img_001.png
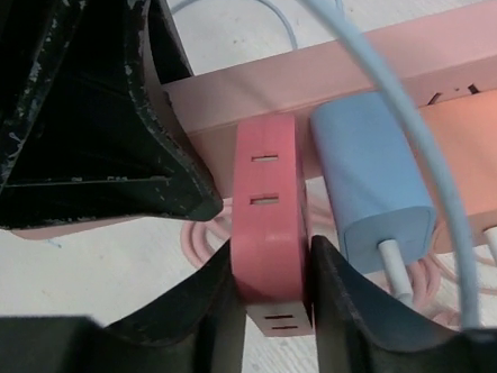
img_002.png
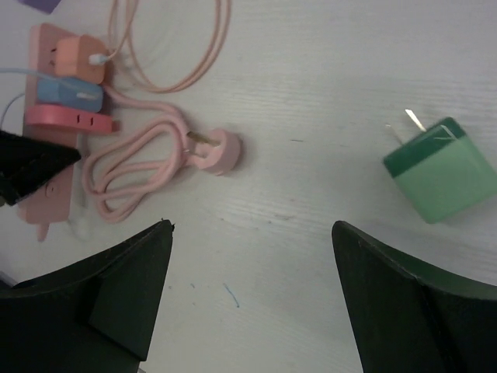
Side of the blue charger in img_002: left.
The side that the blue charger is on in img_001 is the right.
